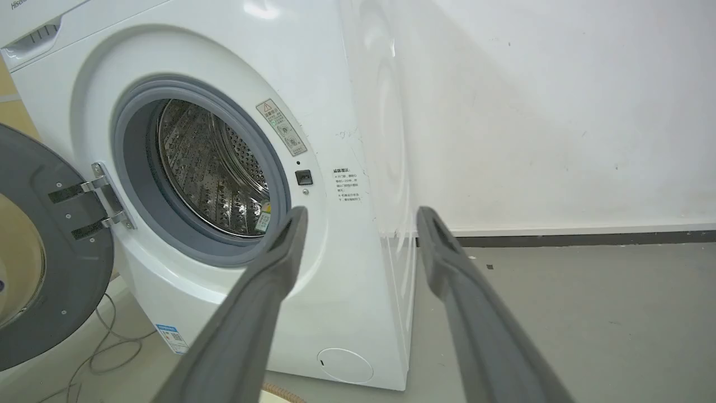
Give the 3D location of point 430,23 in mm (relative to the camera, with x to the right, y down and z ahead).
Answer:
(192, -447, 686)

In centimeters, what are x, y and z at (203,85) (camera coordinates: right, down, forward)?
(-20.9, -15.7, 37.4)

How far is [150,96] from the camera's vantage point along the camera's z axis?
397mm

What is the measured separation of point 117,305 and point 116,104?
3.125ft

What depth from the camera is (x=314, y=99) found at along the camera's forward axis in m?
0.320

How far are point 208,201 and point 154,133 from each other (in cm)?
20.4

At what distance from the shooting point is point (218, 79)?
1.185ft

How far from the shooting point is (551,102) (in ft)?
2.279

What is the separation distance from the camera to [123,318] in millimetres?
937

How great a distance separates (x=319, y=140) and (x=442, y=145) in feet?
1.854

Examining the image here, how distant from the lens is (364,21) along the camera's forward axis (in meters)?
0.384

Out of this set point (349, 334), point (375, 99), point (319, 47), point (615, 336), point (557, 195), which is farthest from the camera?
point (557, 195)

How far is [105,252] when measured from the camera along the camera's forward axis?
0.514 meters

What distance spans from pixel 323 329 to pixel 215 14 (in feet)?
1.654

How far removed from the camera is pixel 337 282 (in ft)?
1.450

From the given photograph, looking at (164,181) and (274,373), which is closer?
(164,181)

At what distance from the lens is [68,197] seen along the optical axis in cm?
46.4

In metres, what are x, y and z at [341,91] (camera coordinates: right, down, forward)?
(-0.016, -0.122, 0.308)

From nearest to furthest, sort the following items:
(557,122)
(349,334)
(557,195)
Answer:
(349,334) < (557,122) < (557,195)

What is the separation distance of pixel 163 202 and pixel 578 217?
1086mm

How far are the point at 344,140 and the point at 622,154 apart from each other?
0.815 meters

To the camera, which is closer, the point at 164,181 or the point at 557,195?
the point at 164,181

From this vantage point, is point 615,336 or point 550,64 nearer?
point 615,336
